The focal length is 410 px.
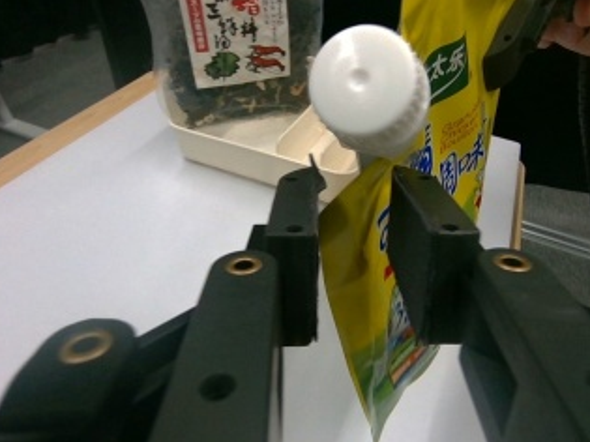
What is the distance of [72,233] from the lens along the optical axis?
15.67 inches

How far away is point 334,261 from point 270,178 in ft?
1.037

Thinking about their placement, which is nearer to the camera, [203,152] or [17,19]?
[203,152]

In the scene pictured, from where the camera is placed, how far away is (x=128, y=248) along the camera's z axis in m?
0.385

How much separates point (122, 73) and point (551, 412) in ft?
5.241

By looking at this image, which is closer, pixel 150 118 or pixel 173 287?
pixel 173 287

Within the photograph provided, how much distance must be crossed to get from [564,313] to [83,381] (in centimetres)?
7.0

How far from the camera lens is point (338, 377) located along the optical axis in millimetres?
293

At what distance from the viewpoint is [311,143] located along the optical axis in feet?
1.572

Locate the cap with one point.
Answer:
(368, 85)

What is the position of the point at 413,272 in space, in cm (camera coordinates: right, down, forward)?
(2.7, 1.2, 9.0)

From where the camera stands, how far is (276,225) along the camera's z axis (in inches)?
3.40

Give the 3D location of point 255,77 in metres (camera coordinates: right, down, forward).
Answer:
(-0.041, -0.151, 0.433)

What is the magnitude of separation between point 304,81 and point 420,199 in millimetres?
396

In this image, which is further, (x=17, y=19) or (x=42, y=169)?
(x=17, y=19)

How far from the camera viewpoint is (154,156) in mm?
487

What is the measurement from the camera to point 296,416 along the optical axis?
0.896 ft

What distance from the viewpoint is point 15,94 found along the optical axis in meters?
1.908
